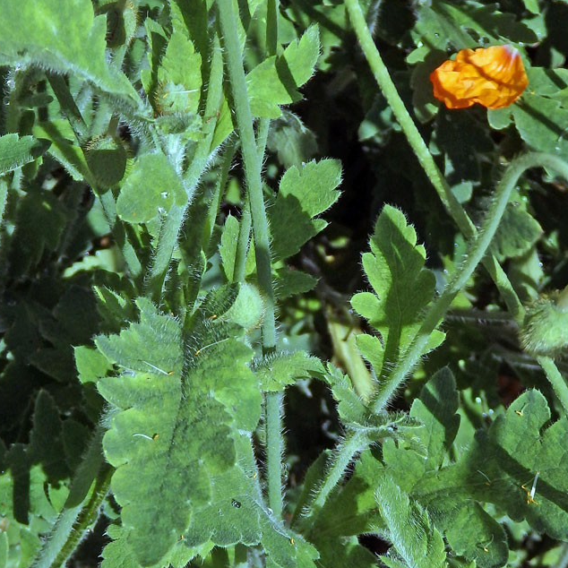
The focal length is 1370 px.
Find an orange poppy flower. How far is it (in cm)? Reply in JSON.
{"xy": [480, 79], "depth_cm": 39.0}
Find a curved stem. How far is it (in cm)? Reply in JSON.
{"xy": [228, 27], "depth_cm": 27.0}
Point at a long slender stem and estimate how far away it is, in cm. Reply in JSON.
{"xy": [371, 47], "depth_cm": 29.6}
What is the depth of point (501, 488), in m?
0.332
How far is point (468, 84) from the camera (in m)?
0.389
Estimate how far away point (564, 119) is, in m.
0.416
